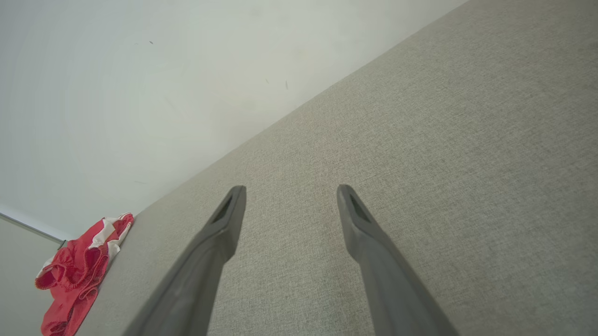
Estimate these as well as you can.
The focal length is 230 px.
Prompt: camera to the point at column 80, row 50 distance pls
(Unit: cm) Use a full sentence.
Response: The distance from the camera to the point at column 80, row 50 is 46.7 cm.

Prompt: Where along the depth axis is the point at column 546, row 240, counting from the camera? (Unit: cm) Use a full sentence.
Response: The depth of the point at column 546, row 240 is 11.8 cm.

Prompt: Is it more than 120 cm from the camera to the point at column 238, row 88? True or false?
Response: false

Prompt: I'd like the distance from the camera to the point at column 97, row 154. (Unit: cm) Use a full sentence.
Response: The camera is separated from the point at column 97, row 154 by 63.4 cm.

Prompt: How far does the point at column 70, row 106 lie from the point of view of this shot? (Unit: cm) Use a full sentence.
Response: The depth of the point at column 70, row 106 is 54.3 cm.

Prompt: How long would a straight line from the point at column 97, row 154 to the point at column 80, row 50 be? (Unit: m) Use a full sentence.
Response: The segment joining the point at column 97, row 154 and the point at column 80, row 50 has a length of 0.291 m.

